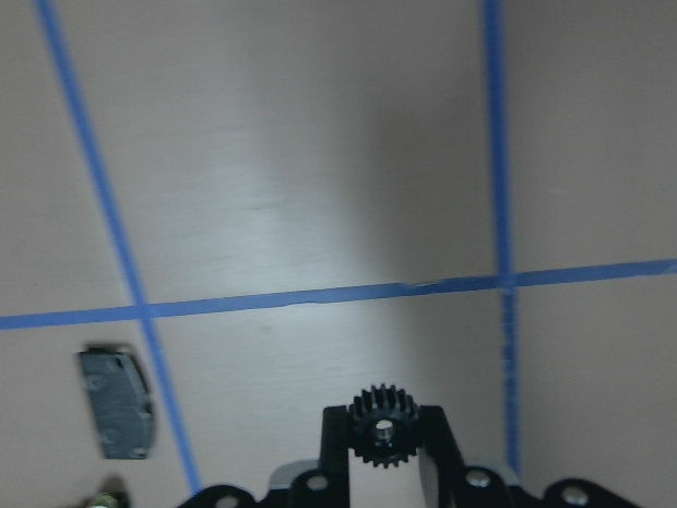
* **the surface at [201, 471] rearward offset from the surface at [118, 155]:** 9 centimeters
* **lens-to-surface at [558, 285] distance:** 32 centimeters
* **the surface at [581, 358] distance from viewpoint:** 34 centimeters
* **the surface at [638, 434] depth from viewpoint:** 36 centimeters
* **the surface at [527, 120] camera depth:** 29 centimeters
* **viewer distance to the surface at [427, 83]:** 28 centimeters
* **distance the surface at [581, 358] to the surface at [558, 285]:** 6 centimeters
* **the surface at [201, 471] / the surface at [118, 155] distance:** 25 centimeters
